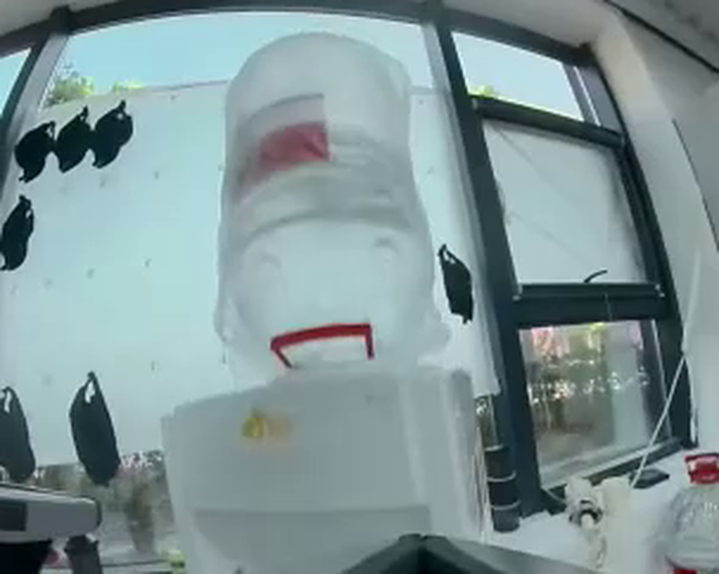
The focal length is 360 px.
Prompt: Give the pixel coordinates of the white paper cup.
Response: not in view

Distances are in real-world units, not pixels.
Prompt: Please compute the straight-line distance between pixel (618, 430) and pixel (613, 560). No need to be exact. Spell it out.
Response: sixty-nine centimetres

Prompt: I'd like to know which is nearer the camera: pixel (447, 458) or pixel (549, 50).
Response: pixel (447, 458)

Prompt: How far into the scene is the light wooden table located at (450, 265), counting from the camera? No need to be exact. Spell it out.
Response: not in frame

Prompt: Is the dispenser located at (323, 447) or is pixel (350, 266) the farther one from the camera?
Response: pixel (350, 266)

